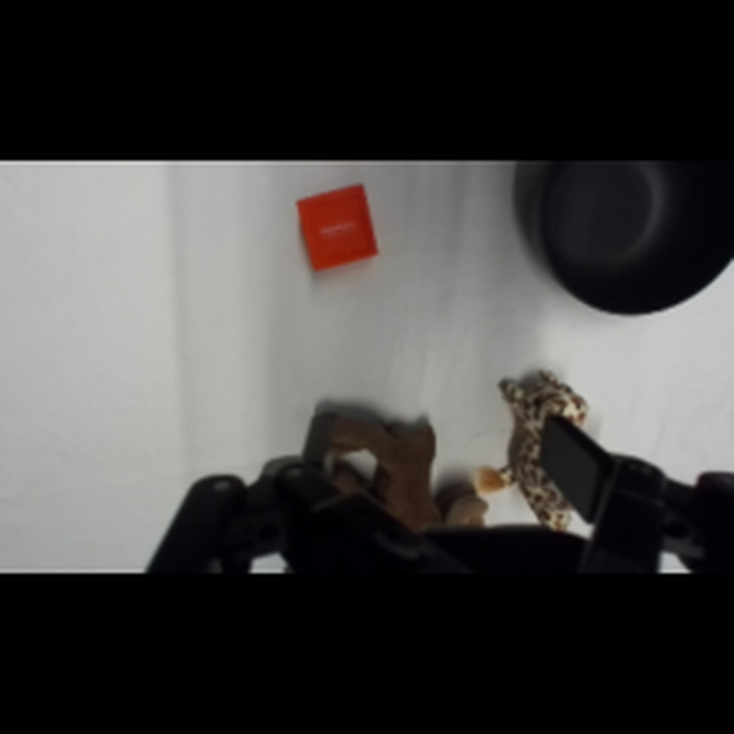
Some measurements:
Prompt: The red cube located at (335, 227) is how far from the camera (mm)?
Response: Around 318 mm

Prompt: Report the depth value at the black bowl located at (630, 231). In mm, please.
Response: Around 371 mm

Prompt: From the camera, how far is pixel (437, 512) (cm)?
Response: Around 39.7 cm

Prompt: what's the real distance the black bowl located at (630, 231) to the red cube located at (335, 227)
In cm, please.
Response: Around 27.7 cm

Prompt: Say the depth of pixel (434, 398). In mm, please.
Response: Around 413 mm

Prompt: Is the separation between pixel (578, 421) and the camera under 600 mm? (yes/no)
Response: Yes

